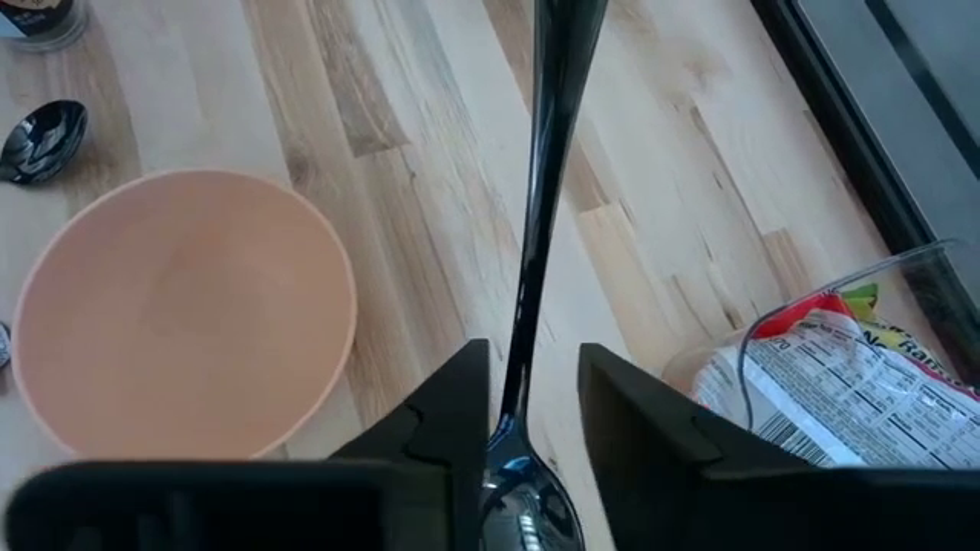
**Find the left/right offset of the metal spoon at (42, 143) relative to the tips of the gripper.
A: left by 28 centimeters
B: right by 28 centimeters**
A

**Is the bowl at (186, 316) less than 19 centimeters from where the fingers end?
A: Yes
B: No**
B

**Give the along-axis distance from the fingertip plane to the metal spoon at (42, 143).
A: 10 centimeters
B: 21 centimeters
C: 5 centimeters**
B

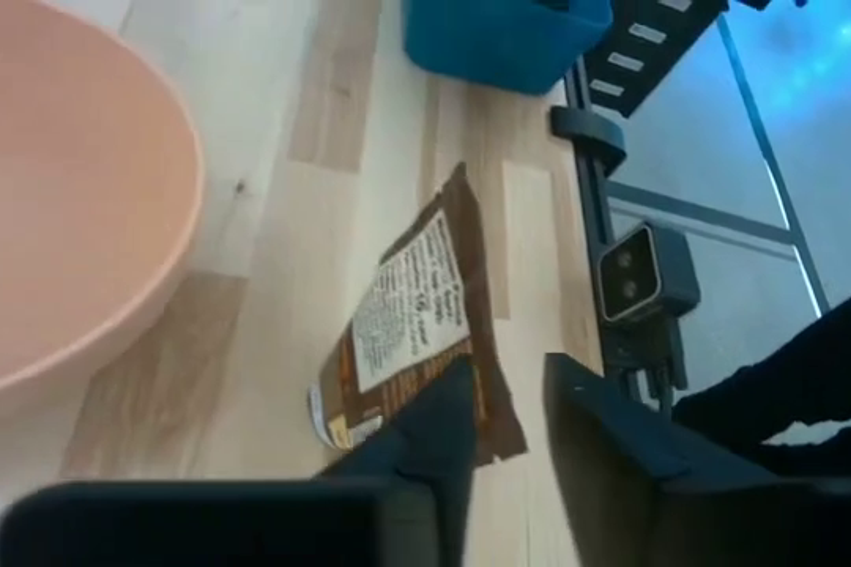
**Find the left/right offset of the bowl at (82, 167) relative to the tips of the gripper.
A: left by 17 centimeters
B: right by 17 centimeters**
A

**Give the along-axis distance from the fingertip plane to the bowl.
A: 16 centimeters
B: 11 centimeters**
B

